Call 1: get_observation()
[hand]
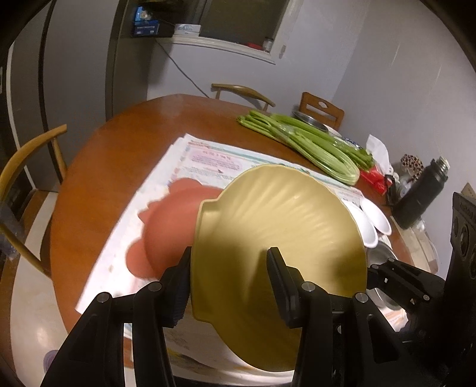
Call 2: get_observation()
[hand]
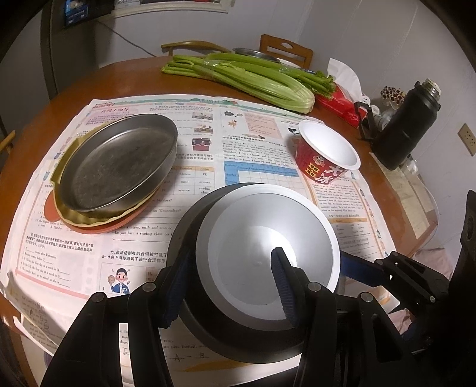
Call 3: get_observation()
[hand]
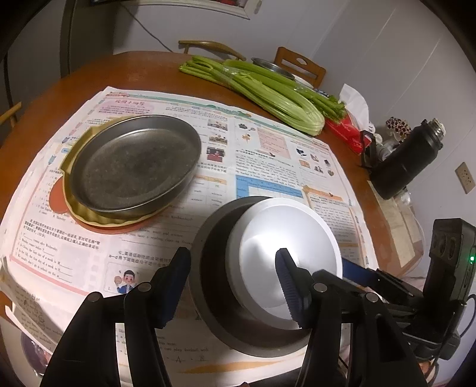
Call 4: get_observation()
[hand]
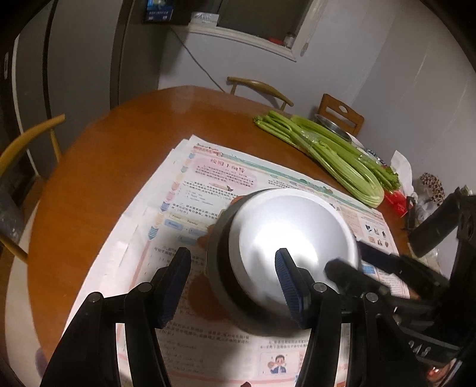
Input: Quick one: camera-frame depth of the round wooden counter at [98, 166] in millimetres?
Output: 220 millimeters
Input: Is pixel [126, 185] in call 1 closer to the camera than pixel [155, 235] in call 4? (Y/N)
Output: N
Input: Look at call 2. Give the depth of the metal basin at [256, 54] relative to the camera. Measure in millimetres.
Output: 503 millimeters
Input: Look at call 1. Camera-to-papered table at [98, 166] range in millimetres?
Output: 258 millimeters
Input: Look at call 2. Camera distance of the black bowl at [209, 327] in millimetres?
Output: 93 millimeters
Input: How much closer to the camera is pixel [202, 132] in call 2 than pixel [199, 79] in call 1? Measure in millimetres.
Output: 880 millimeters
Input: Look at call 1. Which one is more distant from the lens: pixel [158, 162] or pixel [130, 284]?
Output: Pixel [158, 162]
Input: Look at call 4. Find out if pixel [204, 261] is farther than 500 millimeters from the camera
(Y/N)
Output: N
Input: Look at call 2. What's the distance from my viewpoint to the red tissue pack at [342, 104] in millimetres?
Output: 402 millimeters
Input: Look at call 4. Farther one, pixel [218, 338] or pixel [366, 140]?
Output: Pixel [366, 140]
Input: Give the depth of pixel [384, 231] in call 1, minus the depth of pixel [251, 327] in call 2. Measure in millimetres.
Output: 184 millimeters
